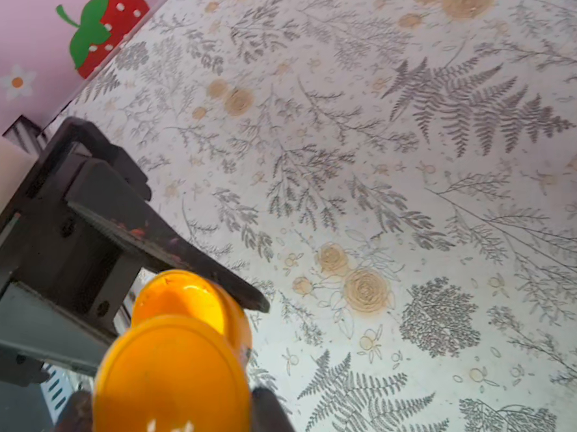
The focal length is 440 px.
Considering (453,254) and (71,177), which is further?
(453,254)

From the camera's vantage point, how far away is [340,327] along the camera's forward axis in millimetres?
446

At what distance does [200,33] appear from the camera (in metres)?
0.614

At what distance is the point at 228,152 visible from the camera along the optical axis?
53.9cm

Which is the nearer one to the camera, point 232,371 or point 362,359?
point 232,371

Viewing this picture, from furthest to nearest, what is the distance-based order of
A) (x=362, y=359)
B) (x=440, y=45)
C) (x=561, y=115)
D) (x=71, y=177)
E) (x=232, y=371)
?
1. (x=440, y=45)
2. (x=561, y=115)
3. (x=362, y=359)
4. (x=71, y=177)
5. (x=232, y=371)

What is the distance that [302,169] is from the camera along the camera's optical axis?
507mm

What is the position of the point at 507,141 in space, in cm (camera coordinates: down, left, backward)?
(-6.7, -19.0, -46.7)

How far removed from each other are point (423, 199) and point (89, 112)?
478mm

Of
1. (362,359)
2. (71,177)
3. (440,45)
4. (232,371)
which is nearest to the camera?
(232,371)

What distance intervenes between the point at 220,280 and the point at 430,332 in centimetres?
31.9

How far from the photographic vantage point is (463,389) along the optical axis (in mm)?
413

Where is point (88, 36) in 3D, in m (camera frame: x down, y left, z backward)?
(-0.284, 0.336, -0.660)

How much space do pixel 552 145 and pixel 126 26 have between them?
2.009 feet

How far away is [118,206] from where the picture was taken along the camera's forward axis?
5.91 inches

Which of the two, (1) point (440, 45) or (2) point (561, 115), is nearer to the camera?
(2) point (561, 115)

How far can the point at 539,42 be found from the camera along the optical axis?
49.1cm

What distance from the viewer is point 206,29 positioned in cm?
61.3

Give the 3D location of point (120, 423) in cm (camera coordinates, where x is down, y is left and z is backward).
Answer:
(3.8, 3.3, -8.4)

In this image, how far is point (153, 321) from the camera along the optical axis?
88 millimetres

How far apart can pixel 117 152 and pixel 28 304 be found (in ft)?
0.240

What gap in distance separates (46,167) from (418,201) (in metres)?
0.377

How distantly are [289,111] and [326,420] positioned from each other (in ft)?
1.003
